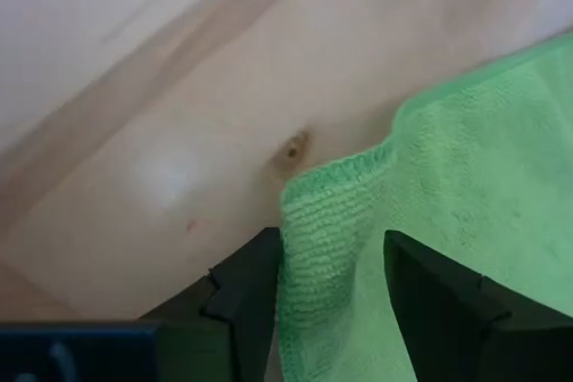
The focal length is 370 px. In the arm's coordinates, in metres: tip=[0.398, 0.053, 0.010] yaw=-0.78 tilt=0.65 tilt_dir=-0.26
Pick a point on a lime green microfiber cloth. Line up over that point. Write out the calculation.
Lime green microfiber cloth: at (508, 173)
Where the gripper would land: (332, 245)
Gap right in the picture ≈ 0.088 m
Gap up in the picture ≈ 0.021 m
Picture right, in the arm's axes = (cos(yaw), sin(yaw)) = (cos(-0.78), sin(-0.78)) = (0.711, -0.703)
Picture up, in the arm's axes = (-sin(yaw), cos(yaw)) = (0.703, 0.711)
Move = gap right * picture right + gap up * picture up = 0.088 * (0.711, -0.703) + 0.021 * (0.703, 0.711) = (0.077, -0.047) m
Goal = tip + move = (0.398, 0.053) + (0.077, -0.047) = (0.475, 0.006) m
Length of the move = sqrt(0.077^2 + (-0.047)^2) = 0.090 m
Lined up already (within 0.02 m)? 0.090 >= 0.02, so no
